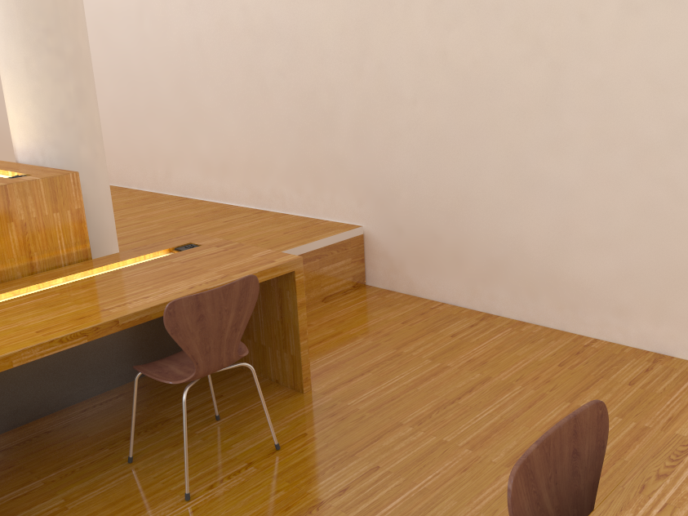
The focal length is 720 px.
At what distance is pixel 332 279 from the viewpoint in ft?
14.0

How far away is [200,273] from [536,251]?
68.7 inches

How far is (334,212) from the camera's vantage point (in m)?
4.56

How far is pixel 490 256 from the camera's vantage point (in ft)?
12.6

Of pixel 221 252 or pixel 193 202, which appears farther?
pixel 193 202

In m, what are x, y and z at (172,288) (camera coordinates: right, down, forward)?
(-0.63, 0.11, 2.65)

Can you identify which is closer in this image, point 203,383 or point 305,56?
point 203,383

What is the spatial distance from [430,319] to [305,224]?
42.7 inches

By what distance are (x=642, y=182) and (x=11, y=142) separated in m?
5.33

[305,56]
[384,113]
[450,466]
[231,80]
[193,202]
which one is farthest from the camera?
[193,202]

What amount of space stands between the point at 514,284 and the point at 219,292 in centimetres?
194

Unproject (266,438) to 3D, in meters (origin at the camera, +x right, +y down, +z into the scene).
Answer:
(-0.30, 0.69, 2.76)

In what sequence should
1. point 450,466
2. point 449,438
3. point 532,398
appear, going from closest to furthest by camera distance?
point 450,466, point 449,438, point 532,398

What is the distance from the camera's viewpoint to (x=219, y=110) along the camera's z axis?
509 cm

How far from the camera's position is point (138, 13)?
5480 millimetres

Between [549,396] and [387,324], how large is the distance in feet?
3.51

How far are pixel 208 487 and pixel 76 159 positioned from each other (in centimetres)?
180

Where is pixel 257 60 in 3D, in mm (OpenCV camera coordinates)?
(-564, -1282, 4706)

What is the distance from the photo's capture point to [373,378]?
322 cm

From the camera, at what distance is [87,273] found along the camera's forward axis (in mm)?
2937

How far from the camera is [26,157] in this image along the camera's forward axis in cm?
341

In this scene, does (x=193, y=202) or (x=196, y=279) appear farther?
(x=193, y=202)

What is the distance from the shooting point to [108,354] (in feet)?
10.5
